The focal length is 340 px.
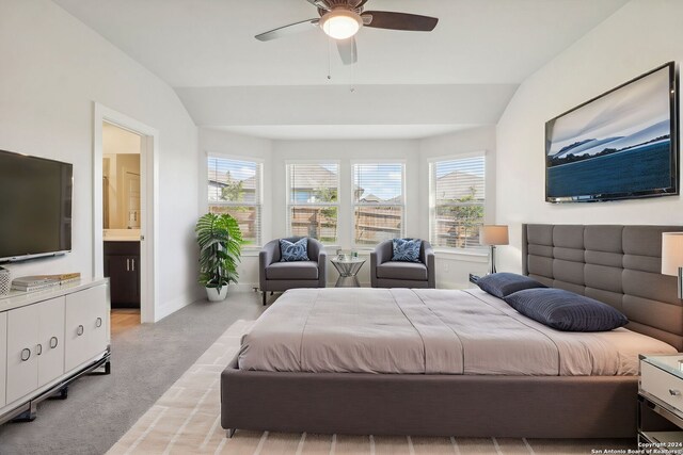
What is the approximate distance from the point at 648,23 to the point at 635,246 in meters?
1.55

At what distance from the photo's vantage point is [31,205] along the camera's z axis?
235 cm

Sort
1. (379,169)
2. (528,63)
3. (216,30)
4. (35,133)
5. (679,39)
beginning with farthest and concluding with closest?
(379,169) → (528,63) → (216,30) → (35,133) → (679,39)

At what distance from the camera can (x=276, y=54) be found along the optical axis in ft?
11.3

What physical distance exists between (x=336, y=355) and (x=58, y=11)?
11.3 ft

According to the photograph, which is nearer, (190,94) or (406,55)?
(406,55)

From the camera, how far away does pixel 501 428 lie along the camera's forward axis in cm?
180

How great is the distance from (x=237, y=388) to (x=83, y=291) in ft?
4.76

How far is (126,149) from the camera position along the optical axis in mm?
4922

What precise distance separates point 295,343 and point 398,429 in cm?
72

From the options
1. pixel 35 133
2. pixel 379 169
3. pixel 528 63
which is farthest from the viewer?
pixel 379 169

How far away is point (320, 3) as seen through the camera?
85.1 inches

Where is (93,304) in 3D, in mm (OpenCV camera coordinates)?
(-1832, 567, 2504)

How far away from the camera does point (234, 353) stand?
10.2 feet

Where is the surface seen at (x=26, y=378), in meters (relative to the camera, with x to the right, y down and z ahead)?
(-1.82, 0.87, 1.95)

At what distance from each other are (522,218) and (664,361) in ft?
8.42

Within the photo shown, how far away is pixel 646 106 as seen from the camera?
2314mm

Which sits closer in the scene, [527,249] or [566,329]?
[566,329]

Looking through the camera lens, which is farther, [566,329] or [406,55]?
[406,55]

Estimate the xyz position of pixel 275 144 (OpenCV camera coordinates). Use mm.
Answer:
(-1155, -1465, 5969)

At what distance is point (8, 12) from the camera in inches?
92.0

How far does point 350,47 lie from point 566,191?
2300 millimetres

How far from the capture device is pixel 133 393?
7.86ft
